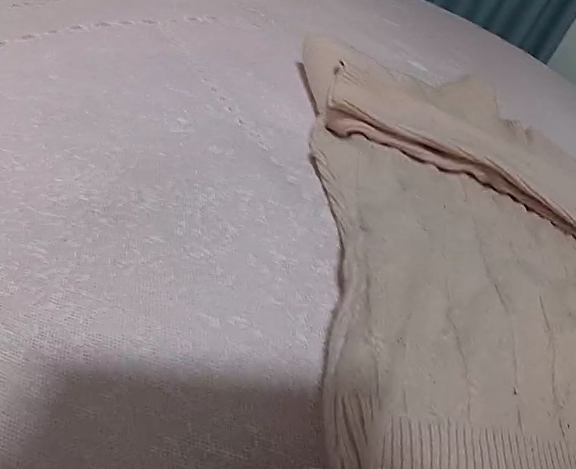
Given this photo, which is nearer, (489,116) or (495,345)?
(495,345)

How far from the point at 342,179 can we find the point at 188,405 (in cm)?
15.2

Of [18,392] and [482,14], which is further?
[482,14]

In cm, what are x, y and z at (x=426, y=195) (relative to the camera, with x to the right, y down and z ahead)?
(7.6, -2.4, 25.5)

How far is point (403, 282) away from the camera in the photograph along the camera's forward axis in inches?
7.41

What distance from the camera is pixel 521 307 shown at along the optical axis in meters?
0.200

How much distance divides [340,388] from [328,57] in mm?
274

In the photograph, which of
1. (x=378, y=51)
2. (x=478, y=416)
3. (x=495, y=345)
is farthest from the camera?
(x=378, y=51)

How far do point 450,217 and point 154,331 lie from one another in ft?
0.561

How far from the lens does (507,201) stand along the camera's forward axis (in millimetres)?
289

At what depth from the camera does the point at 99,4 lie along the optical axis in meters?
0.426

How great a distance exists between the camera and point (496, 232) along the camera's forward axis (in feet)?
0.823

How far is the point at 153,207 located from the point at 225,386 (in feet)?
0.291

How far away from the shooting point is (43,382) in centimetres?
11.9

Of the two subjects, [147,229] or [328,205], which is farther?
[328,205]

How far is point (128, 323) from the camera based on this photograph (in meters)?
0.144

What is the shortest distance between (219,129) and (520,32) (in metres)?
2.161

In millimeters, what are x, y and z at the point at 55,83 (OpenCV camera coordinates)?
(-146, -105, 261)

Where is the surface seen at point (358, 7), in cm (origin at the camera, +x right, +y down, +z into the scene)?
(10.8, -41.4, 76.0)

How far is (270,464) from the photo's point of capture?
0.394ft

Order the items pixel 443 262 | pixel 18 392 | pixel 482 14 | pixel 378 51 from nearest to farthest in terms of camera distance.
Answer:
1. pixel 18 392
2. pixel 443 262
3. pixel 378 51
4. pixel 482 14

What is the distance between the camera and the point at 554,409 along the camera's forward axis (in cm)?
15.6

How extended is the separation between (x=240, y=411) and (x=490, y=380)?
0.315 feet
